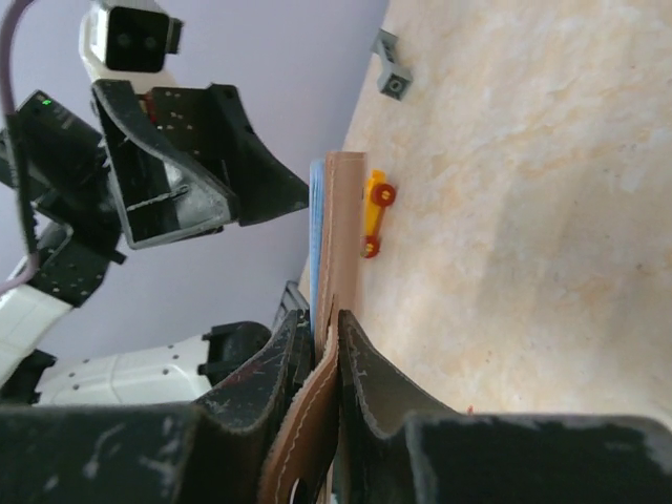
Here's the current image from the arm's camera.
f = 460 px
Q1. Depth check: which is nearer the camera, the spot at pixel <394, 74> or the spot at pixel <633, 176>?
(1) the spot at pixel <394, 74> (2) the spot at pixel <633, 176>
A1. (2)

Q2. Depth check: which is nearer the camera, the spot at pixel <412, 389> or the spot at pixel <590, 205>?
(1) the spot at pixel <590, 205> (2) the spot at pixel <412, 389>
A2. (2)

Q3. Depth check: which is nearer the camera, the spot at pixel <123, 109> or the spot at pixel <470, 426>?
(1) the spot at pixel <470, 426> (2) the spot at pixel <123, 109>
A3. (1)

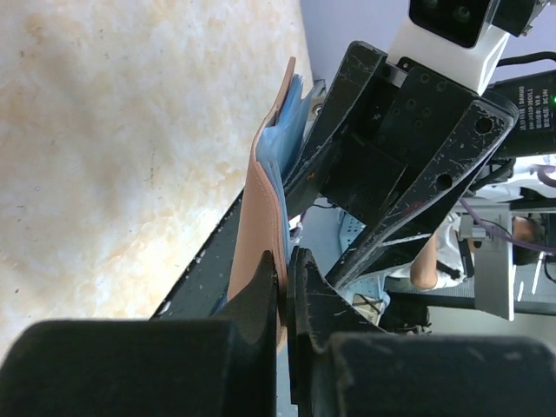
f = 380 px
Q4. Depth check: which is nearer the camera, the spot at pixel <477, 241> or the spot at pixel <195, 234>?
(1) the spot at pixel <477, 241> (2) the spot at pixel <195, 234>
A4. (2)

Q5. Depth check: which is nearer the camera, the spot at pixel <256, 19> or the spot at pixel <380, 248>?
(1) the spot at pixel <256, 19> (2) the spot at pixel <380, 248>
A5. (2)

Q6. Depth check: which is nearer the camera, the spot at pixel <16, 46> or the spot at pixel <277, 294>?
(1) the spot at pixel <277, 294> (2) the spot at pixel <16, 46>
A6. (1)

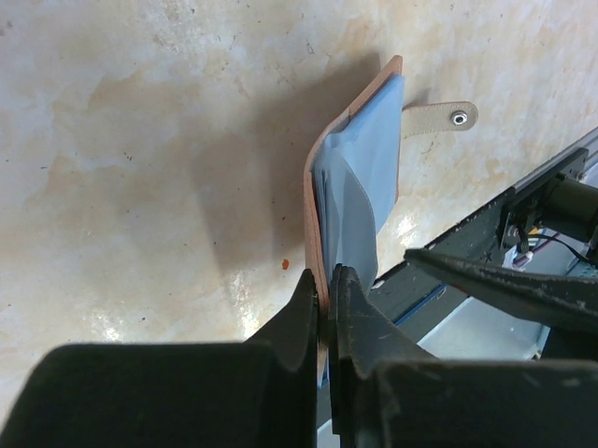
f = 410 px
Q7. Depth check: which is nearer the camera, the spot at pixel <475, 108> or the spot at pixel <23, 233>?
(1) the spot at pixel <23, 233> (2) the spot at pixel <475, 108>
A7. (1)

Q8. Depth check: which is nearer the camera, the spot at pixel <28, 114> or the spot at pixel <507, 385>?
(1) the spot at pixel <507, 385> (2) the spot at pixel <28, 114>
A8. (1)

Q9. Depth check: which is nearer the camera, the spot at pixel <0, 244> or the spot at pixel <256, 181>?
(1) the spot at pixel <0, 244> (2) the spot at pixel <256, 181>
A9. (1)

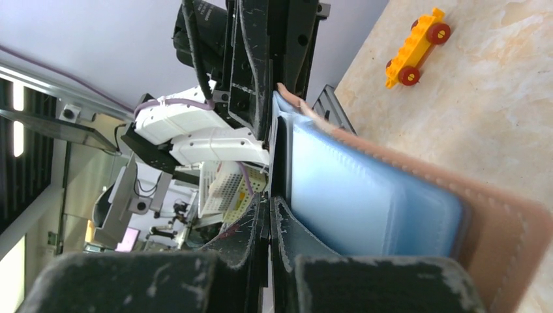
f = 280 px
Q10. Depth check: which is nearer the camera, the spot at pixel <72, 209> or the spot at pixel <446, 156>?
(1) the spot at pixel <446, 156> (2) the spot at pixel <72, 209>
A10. (1)

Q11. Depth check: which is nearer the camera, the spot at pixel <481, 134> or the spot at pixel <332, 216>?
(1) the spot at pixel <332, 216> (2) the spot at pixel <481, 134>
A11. (1)

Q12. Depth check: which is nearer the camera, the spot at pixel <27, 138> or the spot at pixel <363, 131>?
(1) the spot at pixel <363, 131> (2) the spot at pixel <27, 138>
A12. (1)

